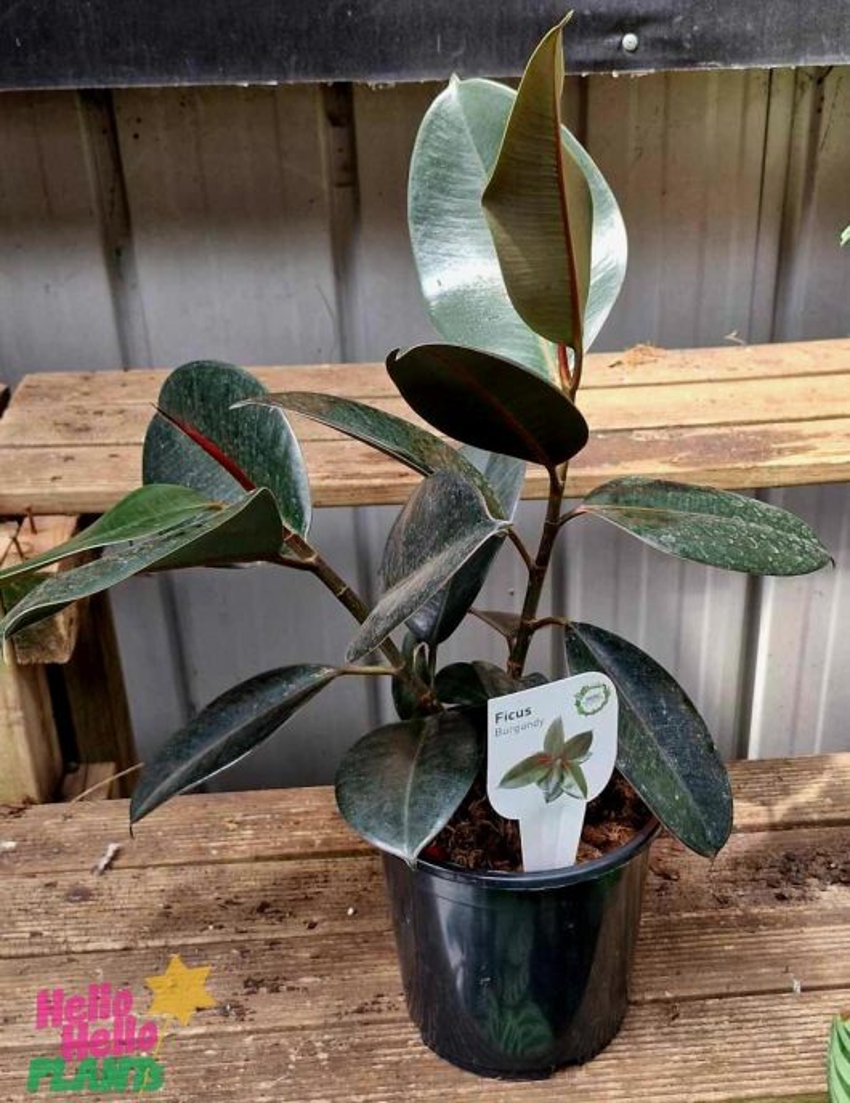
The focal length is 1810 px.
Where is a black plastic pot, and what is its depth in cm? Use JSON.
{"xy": [518, 959], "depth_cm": 106.4}
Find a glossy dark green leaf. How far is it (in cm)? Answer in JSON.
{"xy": [542, 204], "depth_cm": 88.5}
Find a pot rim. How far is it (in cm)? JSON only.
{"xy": [546, 874], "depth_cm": 102.7}
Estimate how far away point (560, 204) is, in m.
0.883
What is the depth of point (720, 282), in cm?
155.8
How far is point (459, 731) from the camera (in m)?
1.060
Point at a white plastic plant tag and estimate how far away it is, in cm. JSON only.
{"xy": [552, 762], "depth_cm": 101.5}
